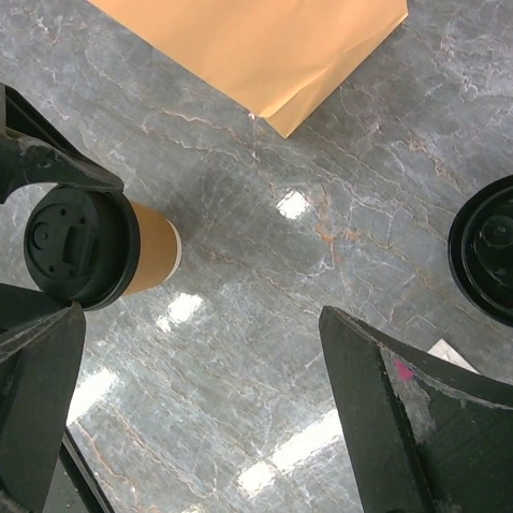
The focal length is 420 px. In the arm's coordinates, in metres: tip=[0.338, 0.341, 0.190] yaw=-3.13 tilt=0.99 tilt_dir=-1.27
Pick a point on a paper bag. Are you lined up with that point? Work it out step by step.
Paper bag: at (277, 56)
Going straight down, the gripper lands at: (296, 299)
Gap right in the picture ≈ 0.011 m, ignoring height (the point only appears left of the landing spot because of the viewpoint)
Gap up in the picture ≈ 0.133 m
Picture right, in the arm's axes = (cos(yaw), sin(yaw)) = (cos(-3.13), sin(-3.13)) = (-1.000, -0.012)
Picture up, in the arm's axes = (-sin(yaw), cos(yaw)) = (0.012, -1.000)
Move = gap right · picture right + gap up · picture up = 0.011 · (-1.000, -0.012) + 0.133 · (0.012, -1.000) = (-0.009, -0.133) m
Goal = tip + move = (0.338, 0.341) + (-0.009, -0.133) = (0.329, 0.208) m
Length of the move = √((-0.009)² + (-0.133)²) = 0.133 m
Lined up (within 0.02 m)? 0.133 ≥ 0.02, so no
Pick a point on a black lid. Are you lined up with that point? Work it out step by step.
Black lid: at (501, 231)
Going straight down, the gripper lands at: (296, 299)
Gap right in the picture ≈ 0.126 m
Gap up in the picture ≈ 0.042 m
Picture right, in the arm's axes = (cos(yaw), sin(yaw)) = (cos(-3.13), sin(-3.13)) = (-1.000, -0.012)
Picture up, in the arm's axes = (-sin(yaw), cos(yaw)) = (0.012, -1.000)
Move = gap right · picture right + gap up · picture up = 0.126 · (-1.000, -0.012) + 0.042 · (0.012, -1.000) = (-0.125, -0.044) m
Goal = tip + move = (0.338, 0.341) + (-0.125, -0.044) = (0.213, 0.297) m
Length of the move = √((-0.125)² + (-0.044)²) = 0.133 m
Lined up (within 0.02 m)? 0.133 ≥ 0.02, so no
